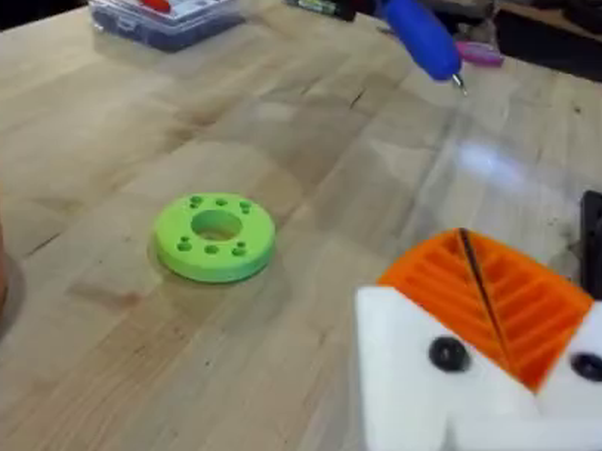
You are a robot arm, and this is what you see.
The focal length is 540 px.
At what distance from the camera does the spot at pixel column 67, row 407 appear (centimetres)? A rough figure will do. ~30 centimetres.
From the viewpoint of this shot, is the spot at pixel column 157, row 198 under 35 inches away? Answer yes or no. Yes.
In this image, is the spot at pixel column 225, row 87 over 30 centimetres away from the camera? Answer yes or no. Yes.
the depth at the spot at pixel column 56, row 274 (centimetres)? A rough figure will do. ~37 centimetres.
